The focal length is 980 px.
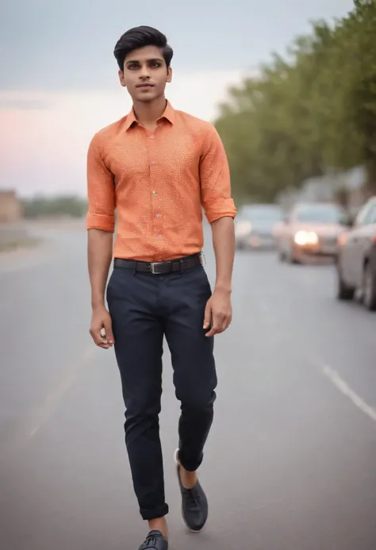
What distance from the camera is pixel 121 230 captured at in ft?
13.3

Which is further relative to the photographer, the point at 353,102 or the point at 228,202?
the point at 353,102

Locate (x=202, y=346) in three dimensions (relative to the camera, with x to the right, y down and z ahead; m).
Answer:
(0.06, 0.29, 3.97)

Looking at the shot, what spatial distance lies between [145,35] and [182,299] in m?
1.06

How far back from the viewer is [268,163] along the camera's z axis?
2440 inches

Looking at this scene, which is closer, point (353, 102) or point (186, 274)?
point (186, 274)

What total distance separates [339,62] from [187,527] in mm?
5673

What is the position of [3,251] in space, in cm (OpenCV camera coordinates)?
(-707, -91, 3756)

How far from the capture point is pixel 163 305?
3.93 m

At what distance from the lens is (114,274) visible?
4.04 meters

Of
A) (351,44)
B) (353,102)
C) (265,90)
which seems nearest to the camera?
(351,44)

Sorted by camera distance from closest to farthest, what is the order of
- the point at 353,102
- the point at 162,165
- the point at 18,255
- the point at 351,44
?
1. the point at 162,165
2. the point at 351,44
3. the point at 353,102
4. the point at 18,255

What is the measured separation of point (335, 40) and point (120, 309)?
3.87m

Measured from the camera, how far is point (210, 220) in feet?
13.3

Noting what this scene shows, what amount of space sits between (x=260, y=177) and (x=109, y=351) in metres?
57.3

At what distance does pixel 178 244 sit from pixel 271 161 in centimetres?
5692

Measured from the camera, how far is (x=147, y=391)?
13.0 feet

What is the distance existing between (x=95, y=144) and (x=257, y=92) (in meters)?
69.6

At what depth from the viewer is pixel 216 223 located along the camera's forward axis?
4008 millimetres

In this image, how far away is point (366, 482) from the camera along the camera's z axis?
16.5 feet

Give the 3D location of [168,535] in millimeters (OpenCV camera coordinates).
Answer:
(-85, 1137, 4281)

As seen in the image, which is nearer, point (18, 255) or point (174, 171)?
point (174, 171)

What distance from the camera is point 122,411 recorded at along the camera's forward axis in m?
6.94
